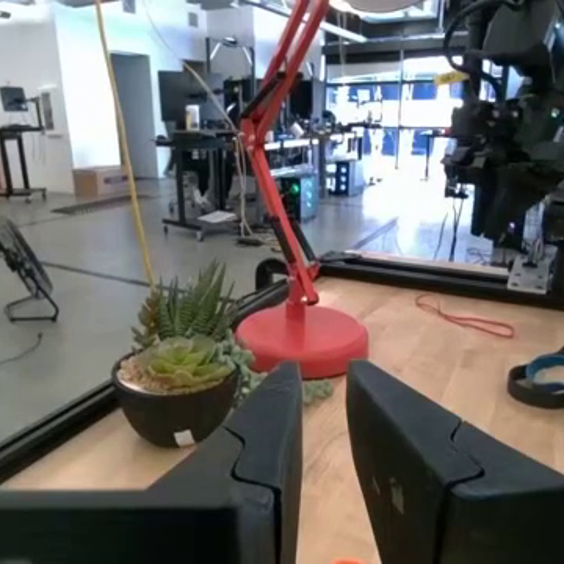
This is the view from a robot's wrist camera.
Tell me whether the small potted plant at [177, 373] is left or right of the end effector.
Left for the small potted plant at [177, 373].
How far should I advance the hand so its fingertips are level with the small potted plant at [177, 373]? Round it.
About 23 centimetres.
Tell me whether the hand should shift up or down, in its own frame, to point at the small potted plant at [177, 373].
Move the gripper down.
